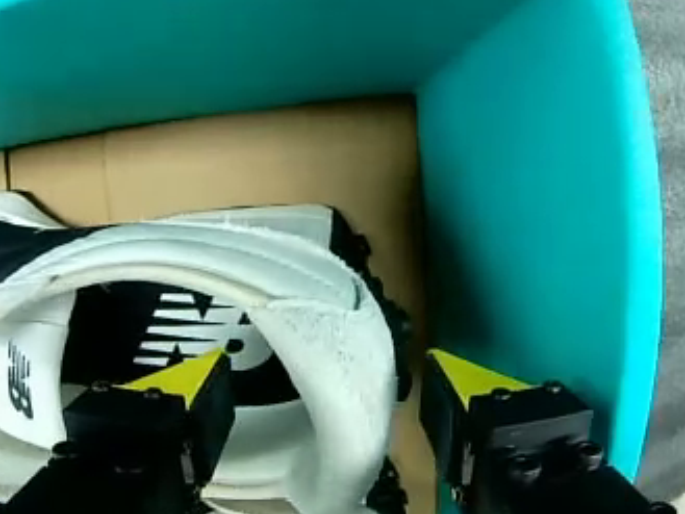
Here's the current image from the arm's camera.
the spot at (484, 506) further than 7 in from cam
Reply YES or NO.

NO

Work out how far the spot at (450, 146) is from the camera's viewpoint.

~15.1 cm

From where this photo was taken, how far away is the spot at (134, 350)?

~15.1 cm

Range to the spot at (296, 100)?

~17.7 cm

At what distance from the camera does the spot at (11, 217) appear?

~15.2 cm

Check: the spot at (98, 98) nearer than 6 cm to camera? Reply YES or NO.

NO

